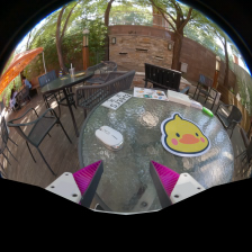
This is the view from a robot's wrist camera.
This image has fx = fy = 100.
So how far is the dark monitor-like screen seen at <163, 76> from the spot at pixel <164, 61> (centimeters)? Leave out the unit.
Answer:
323.6
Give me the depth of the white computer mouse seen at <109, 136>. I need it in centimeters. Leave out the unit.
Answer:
28.8
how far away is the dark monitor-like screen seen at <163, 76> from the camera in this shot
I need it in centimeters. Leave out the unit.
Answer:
95.4
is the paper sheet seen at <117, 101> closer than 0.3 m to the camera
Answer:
nope
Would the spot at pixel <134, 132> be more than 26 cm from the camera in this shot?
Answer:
yep
